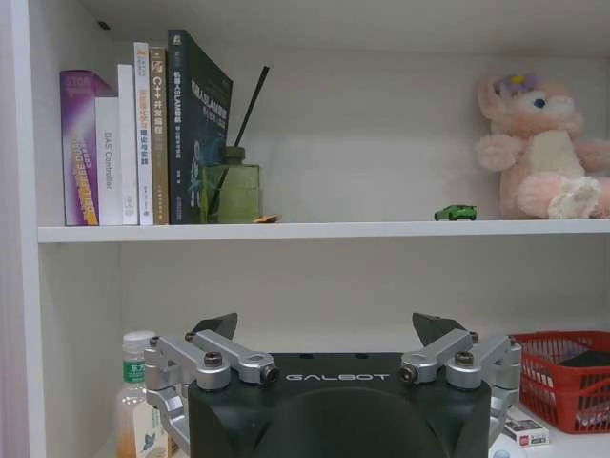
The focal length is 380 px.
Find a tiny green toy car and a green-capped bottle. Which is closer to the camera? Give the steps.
Tiny green toy car: at (457, 213), depth ≈ 55.6 cm
Green-capped bottle: at (138, 402), depth ≈ 46.4 cm
Comparison: 46.4 < 55.6
Closer to the camera: green-capped bottle
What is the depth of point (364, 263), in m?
0.718
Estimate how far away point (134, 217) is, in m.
0.492
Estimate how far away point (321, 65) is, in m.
0.694
